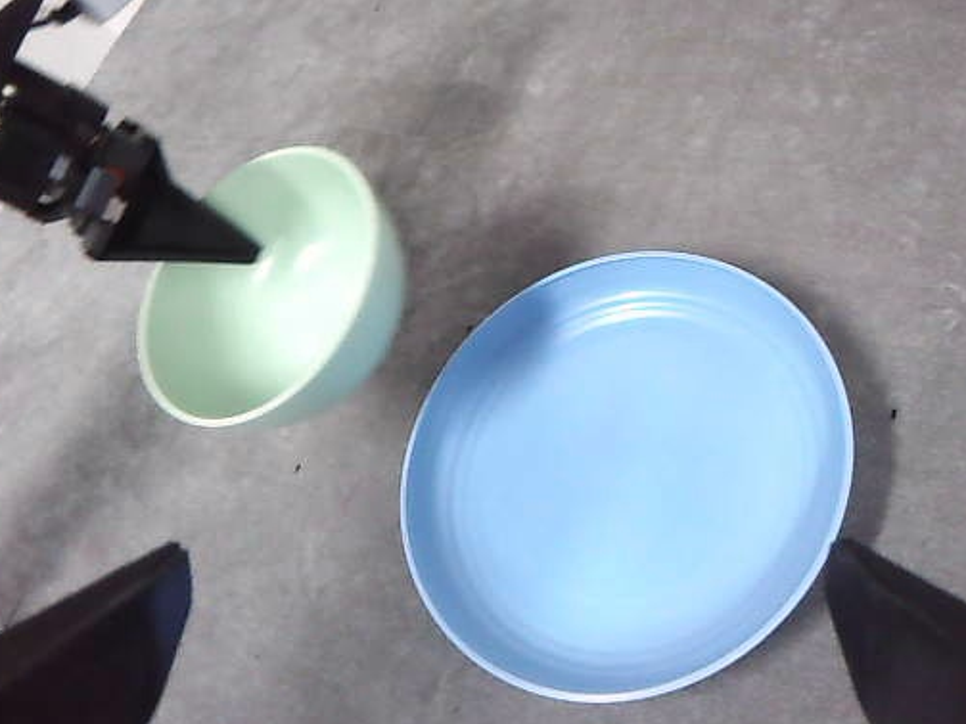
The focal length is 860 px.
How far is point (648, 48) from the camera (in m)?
0.495
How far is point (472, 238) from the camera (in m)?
0.489
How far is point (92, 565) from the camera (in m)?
0.504
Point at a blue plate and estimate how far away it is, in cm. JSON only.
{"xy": [627, 470], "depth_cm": 37.6}
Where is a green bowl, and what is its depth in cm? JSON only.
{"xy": [259, 343], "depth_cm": 42.1}
